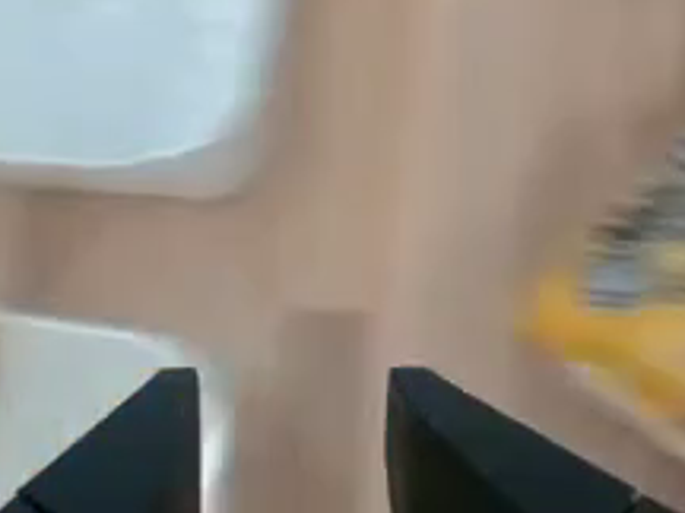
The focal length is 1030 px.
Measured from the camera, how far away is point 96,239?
359 millimetres

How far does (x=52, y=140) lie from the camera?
364 mm

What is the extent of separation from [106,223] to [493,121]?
13.8 cm

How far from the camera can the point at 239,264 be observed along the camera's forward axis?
0.354 meters

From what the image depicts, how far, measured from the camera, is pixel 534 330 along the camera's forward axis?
1.030 feet

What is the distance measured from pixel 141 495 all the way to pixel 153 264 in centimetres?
28.7

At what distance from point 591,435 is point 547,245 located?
0.062 metres

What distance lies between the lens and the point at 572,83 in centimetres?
35.8

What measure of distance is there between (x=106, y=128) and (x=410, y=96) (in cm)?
10.8

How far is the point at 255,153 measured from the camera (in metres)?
0.345

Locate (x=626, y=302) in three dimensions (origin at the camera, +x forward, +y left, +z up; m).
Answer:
(0.311, -0.080, -0.013)

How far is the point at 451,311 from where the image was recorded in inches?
13.60

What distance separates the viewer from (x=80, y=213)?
0.361m

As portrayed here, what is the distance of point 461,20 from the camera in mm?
365

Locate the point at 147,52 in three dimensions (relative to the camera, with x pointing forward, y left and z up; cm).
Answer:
(36.8, 7.2, 7.5)

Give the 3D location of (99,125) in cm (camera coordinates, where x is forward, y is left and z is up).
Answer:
(36.4, 8.8, 4.8)

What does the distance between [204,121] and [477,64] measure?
3.78 inches

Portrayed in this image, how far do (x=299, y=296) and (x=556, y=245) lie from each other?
0.279 feet
